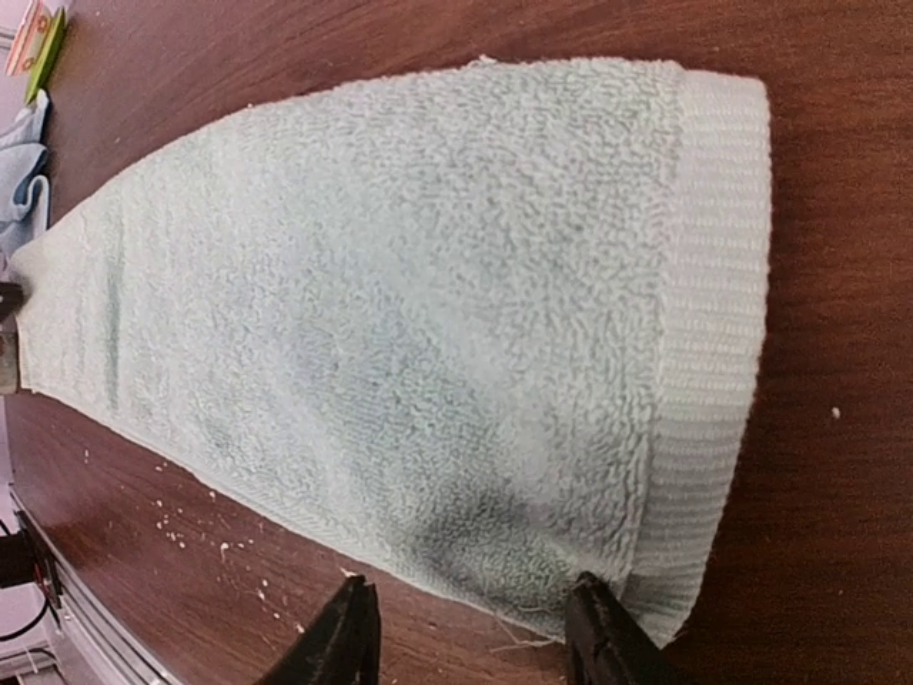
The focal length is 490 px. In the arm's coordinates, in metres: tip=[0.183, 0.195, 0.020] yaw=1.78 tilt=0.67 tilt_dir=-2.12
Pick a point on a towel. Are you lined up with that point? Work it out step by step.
Towel: at (438, 317)
Spot straight below the gripper: (483, 588)
Offset right in the picture ≈ -0.006 m
Offset up in the picture ≈ 0.059 m
Picture right, in the arm's axes = (cos(yaw), sin(yaw)) = (cos(1.78), sin(1.78)) = (-0.208, 0.978)
Picture up, in the arm's axes = (-sin(yaw), cos(yaw)) = (-0.978, -0.208)
Move = offset right · picture right + offset up · picture up = -0.006 · (-0.208, 0.978) + 0.059 · (-0.978, -0.208) = (-0.056, -0.018) m
Target = tip + move = (0.183, 0.195) + (-0.056, -0.018) = (0.127, 0.177) m
Distance to move = √((-0.056)² + (-0.018)²) = 0.059 m
Lined up (within 0.02 m)? 0.059 ≥ 0.02, so no
